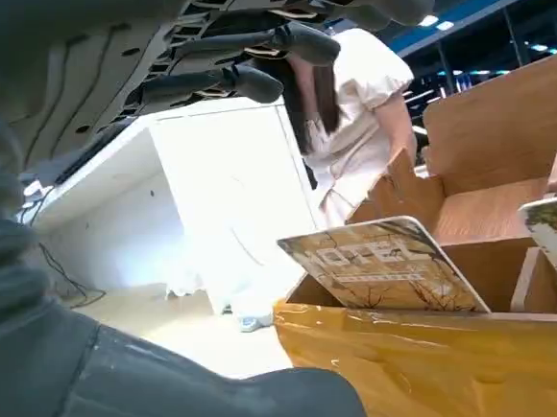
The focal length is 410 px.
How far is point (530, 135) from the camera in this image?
20.9 cm

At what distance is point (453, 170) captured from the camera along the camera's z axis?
24.1cm

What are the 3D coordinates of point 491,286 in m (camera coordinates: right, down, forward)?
(0.065, 0.024, 0.118)

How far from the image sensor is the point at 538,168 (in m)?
0.213

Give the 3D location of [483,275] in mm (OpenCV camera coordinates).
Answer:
(62, 21, 118)

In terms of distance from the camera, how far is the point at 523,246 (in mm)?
107

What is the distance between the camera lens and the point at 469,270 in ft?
0.398

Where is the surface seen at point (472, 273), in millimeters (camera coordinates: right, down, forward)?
(60, 20, 121)

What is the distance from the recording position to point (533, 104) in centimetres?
20.3

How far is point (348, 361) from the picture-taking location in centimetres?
13.2

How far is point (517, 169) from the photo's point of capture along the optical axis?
219mm

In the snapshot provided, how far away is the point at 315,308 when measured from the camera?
14.2 centimetres

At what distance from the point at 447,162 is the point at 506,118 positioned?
0.042 meters
